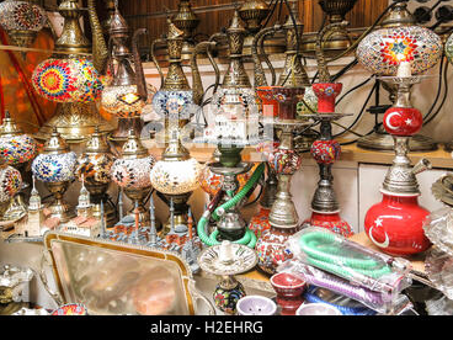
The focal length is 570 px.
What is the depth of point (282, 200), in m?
1.11
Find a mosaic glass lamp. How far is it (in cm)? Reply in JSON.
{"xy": [389, 59], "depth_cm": 113.9}
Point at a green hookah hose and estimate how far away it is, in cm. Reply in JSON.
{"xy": [337, 258], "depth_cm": 95.8}
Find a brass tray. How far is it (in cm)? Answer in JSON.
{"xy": [118, 277], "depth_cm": 113.7}
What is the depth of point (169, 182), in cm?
121.2
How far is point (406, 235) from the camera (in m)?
1.00
